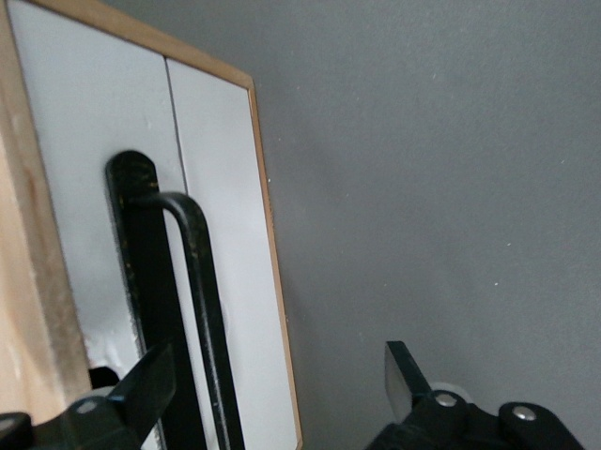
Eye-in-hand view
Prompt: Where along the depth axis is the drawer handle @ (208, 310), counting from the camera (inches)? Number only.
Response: 6.4

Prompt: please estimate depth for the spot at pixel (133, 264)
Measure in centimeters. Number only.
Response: 16.2

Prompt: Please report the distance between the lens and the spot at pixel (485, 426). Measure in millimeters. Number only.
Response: 101

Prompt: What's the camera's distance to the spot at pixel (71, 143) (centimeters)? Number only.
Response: 14.1

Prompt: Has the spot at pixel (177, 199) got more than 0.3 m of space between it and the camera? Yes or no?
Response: no

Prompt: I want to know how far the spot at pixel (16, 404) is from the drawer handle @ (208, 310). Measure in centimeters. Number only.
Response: 7.7

